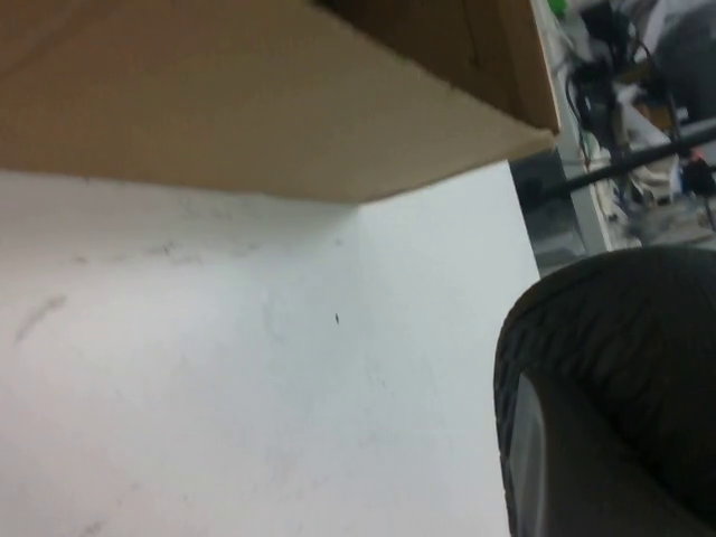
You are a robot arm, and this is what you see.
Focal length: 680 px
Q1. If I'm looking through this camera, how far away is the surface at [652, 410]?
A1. 3.9 inches.

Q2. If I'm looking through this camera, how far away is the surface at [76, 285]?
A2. 9.4 inches.

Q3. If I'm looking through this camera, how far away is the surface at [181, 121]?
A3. 8.4 inches.

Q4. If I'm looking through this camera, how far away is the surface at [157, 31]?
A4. 6.1 inches.

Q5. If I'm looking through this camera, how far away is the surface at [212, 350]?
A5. 11.3 inches.

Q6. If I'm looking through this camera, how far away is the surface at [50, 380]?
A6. 8.8 inches.

